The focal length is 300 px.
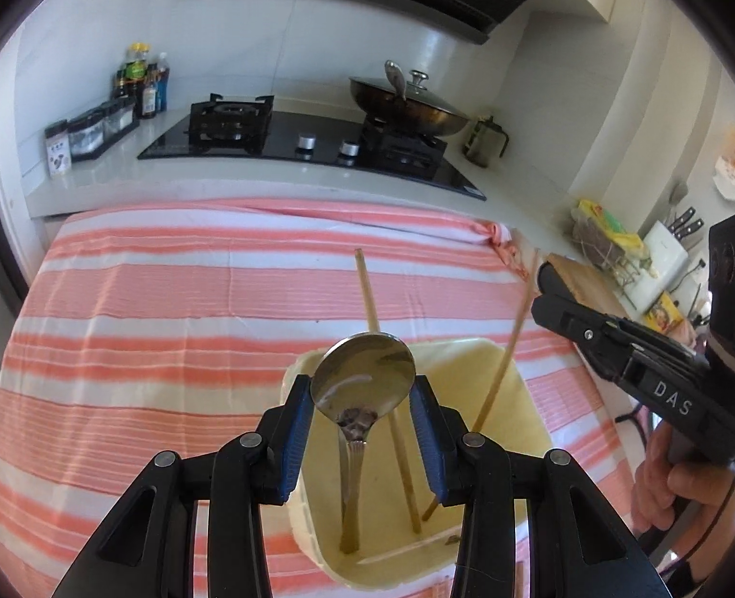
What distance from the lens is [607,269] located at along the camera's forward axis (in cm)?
61.9

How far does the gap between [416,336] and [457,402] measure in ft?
0.49

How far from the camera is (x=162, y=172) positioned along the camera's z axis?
0.36m

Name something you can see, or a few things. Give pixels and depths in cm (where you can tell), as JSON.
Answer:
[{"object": "cream container", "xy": [506, 389], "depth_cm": 18.9}, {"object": "spoon", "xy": [362, 380]}, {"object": "striped cloth", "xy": [171, 327], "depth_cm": 25.7}]

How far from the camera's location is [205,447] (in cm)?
19.6

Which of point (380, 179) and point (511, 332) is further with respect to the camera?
point (380, 179)

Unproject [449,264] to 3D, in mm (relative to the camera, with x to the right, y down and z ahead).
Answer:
(137, -58, 482)

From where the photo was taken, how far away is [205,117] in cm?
48.1

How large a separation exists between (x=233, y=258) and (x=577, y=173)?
846 mm

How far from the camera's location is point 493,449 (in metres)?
0.07

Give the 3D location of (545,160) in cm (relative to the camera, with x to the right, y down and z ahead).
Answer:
(54.1, -42.0, 70.7)

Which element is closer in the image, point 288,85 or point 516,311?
point 516,311

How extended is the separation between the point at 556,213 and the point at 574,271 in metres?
0.30

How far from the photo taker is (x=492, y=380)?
0.20 m

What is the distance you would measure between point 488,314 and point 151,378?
1.442 ft

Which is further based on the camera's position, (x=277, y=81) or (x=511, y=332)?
(x=277, y=81)

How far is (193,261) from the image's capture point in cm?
32.5

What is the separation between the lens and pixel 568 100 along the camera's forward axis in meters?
0.58
